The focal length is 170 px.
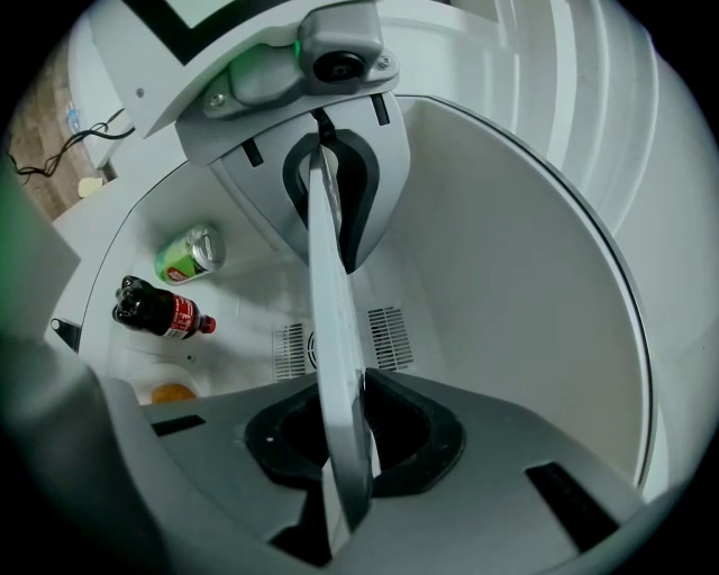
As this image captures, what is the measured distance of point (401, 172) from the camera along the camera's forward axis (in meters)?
0.069

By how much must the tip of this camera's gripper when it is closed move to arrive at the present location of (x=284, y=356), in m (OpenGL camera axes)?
(-0.103, -0.051, -0.126)

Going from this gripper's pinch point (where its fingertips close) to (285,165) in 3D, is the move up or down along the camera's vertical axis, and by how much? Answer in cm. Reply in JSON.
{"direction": "up", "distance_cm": 10.4}

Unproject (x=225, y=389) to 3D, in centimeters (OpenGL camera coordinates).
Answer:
(-21.5, -16.5, -20.7)

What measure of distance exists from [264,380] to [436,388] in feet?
0.826

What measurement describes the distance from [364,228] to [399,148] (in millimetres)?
42

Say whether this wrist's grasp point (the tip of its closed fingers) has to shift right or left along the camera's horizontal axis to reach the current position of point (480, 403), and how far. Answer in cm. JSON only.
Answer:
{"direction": "right", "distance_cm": 5.7}

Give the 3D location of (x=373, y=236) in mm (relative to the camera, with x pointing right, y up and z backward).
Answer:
(8, 28, -91)

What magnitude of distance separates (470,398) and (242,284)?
335mm

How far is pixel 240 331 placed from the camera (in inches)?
9.59

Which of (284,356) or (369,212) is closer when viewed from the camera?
(369,212)

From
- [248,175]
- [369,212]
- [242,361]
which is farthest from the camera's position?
[242,361]

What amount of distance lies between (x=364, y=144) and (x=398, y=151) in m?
0.015

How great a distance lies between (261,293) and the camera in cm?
26.4

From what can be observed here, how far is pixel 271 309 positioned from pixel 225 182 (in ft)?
0.627

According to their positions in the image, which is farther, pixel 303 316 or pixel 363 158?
pixel 303 316

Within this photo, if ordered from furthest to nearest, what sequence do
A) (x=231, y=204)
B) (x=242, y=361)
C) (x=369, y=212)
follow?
(x=242, y=361)
(x=231, y=204)
(x=369, y=212)

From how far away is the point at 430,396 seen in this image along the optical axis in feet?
0.214

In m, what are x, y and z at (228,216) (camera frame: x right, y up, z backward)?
(-0.181, 0.098, -0.193)

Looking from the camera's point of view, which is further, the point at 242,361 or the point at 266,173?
the point at 242,361

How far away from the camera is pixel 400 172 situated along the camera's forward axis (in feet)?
0.227

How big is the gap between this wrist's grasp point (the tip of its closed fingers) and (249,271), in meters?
0.264

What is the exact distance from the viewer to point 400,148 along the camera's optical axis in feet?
0.205

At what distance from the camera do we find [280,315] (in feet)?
0.828

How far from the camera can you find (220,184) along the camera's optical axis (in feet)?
0.493

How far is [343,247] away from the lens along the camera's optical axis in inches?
3.74

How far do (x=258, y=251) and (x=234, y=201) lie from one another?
0.102m
